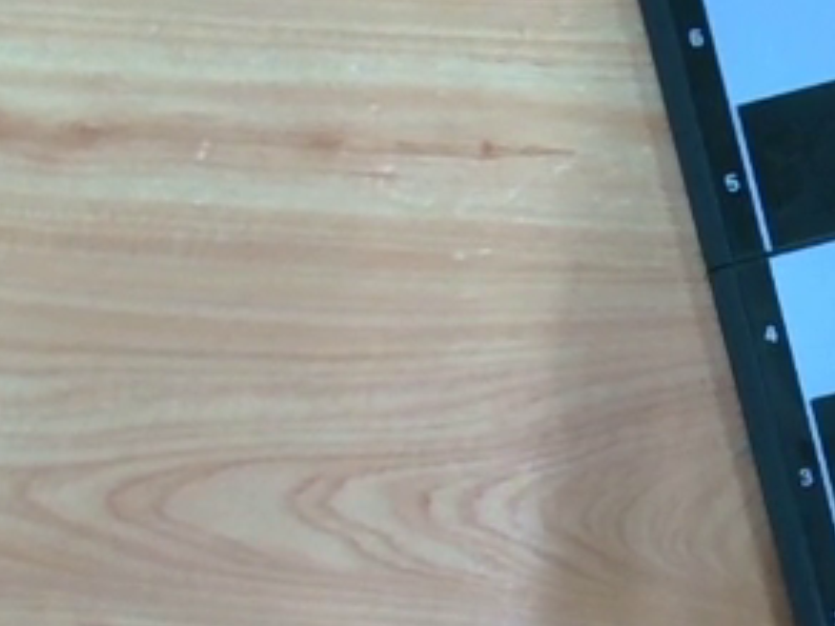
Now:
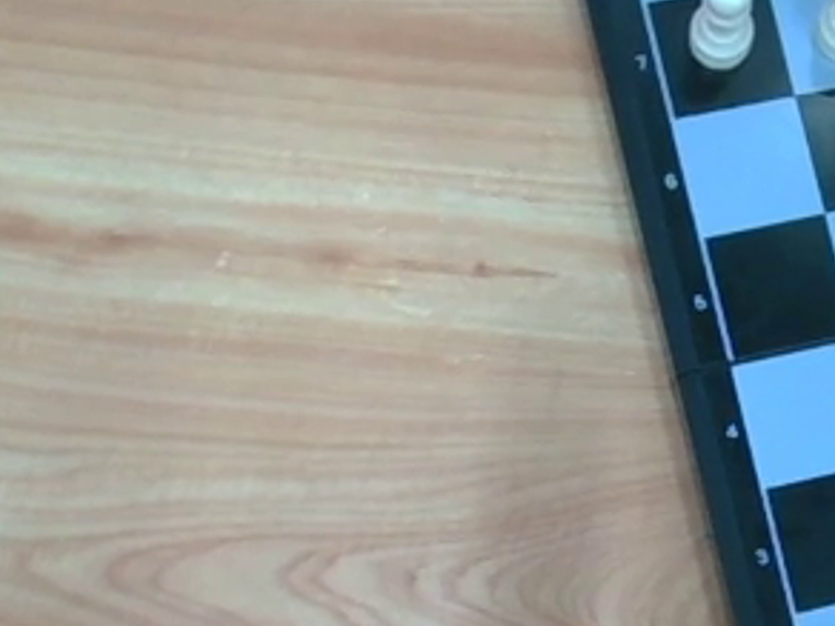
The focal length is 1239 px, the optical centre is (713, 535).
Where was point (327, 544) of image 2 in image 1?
[334, 466]
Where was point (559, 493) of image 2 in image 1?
[582, 403]
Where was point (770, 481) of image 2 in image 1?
[814, 390]
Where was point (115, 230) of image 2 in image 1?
[86, 121]
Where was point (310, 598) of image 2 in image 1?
[320, 525]
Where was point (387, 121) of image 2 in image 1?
out of view
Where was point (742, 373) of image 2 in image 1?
[781, 264]
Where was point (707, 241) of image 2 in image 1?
[739, 109]
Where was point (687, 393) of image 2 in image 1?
[719, 289]
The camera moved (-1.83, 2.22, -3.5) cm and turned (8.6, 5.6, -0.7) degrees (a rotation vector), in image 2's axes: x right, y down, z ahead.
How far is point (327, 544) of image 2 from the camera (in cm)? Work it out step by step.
In image 1: (334, 466)
Lens distortion: small
Without the rotation = (334, 466) rotated by (-8.6, -5.6, 0.7) degrees = (195, 648)
Shift in x = 195 - 327 = -132 px
Pixels from centre = 195 - 713 = -518 px
Depth = (focal length * move right - pixels from centre * move ahead) / shift = (1239 * (-1.83) - (-518) * (-3.5)) / (-132) = (-2267.37 - 1813) / (-132) = -4080.37 / (-132) = 30.9 cm
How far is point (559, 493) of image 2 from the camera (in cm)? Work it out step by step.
In image 1: (582, 403)
Lens distortion: small
Without the rotation = (582, 403) rotated by (-8.6, -5.6, 0.7) degrees = (459, 587)
Shift in x = 459 - 559 = -100 px
Pixels from centre = 459 - 713 = -254 px
Depth = (focal length * move right - pixels from centre * move ahead) / shift = (1239 * (-1.83) - (-254) * (-3.5)) / (-100) = (-2267.37 - 889) / (-100) = -3156.37 / (-100) = 31.6 cm
